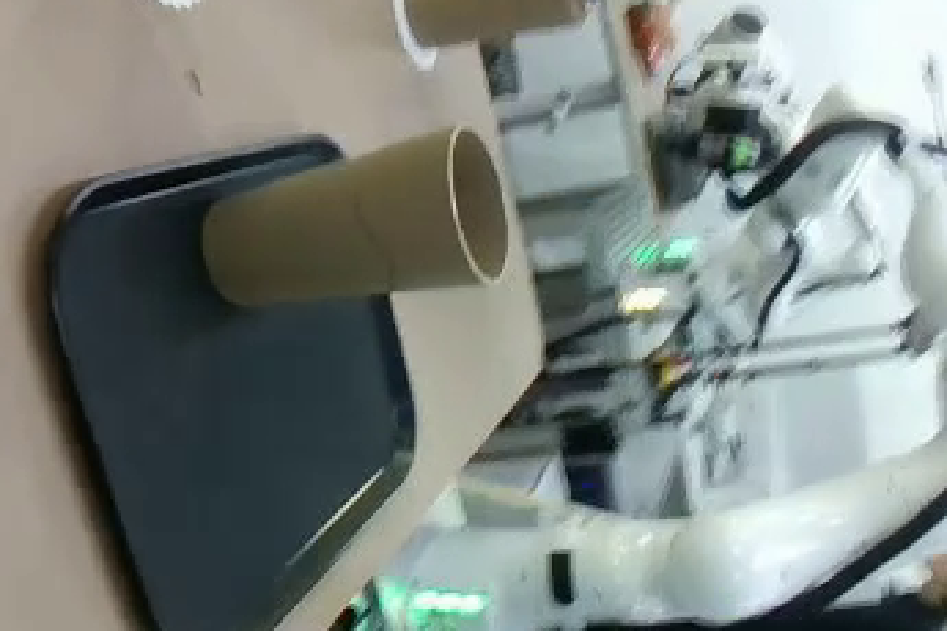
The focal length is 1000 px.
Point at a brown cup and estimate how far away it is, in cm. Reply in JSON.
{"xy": [402, 218], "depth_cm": 48.9}
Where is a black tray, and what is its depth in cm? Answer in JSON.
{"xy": [251, 437], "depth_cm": 57.8}
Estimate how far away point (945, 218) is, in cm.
101.2
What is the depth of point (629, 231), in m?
2.83
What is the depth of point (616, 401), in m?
2.61
